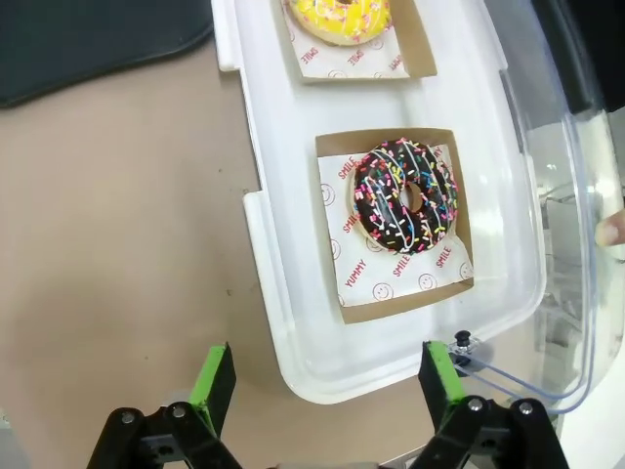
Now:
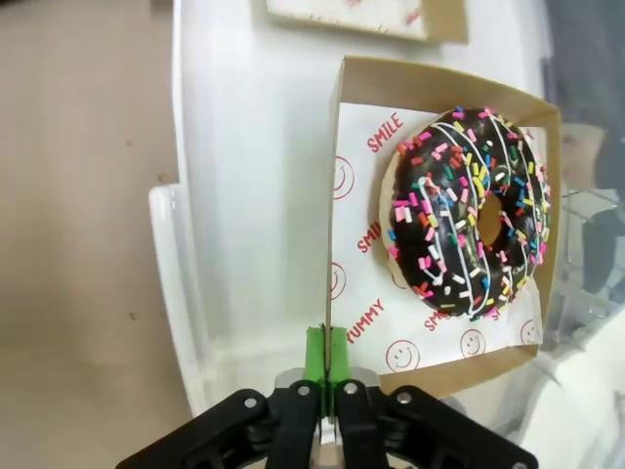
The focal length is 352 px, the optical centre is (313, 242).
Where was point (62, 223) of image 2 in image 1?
[173, 228]
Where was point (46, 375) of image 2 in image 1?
[154, 352]
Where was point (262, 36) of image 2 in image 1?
[298, 92]
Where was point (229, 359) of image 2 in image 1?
[302, 318]
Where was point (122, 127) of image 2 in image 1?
[213, 160]
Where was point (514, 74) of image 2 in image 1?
[480, 88]
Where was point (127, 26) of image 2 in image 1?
[206, 92]
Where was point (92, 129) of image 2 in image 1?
[191, 162]
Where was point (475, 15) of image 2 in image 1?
[441, 49]
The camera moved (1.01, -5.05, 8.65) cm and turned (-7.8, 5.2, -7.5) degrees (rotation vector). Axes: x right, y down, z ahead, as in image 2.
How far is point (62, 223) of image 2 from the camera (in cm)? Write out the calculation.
Match in image 1: (173, 228)
Lens distortion: too large to triangulate
Depth by eye ≈ 15.9 cm
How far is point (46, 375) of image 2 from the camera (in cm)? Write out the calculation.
Match in image 1: (154, 352)
Lens distortion: too large to triangulate
Depth by eye ≈ 16.9 cm
